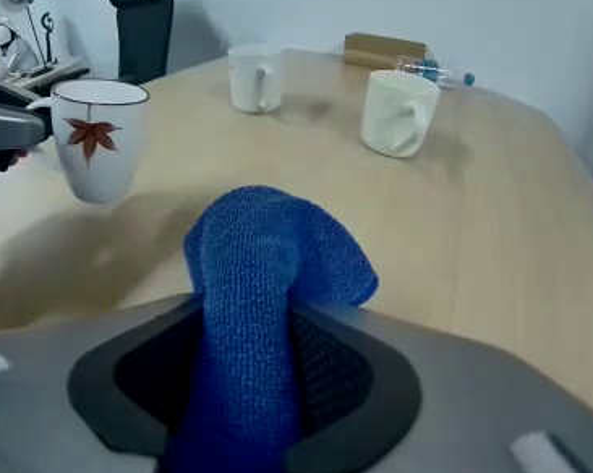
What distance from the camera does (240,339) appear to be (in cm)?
8.4

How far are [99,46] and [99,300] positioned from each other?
2248mm

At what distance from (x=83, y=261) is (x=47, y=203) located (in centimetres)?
12.4

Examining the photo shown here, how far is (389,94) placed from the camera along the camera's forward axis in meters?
0.242

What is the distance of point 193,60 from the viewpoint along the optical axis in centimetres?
93.9

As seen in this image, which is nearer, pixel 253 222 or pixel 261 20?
pixel 253 222

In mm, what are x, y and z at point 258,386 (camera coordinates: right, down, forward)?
(-11, 51, 80)

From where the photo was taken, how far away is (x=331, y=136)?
0.322 m

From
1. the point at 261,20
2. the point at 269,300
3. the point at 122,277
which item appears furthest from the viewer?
the point at 261,20

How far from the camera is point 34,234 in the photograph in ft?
0.560

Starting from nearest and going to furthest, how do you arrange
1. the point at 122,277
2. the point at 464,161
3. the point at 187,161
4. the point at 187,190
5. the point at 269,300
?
the point at 269,300, the point at 122,277, the point at 187,190, the point at 187,161, the point at 464,161

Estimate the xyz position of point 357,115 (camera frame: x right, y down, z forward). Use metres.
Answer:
(0.107, -0.194, 0.374)

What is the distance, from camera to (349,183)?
0.261m

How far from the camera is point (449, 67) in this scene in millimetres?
577

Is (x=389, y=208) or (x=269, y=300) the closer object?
(x=269, y=300)

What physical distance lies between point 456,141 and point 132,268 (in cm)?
45.1

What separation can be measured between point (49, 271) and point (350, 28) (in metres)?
0.927

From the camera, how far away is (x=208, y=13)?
0.731 meters

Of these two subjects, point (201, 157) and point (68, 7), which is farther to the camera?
point (68, 7)

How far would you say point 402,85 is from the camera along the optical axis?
25.8 centimetres

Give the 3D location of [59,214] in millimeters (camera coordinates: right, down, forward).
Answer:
(-253, -10, 191)

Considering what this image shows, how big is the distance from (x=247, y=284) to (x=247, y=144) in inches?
9.71
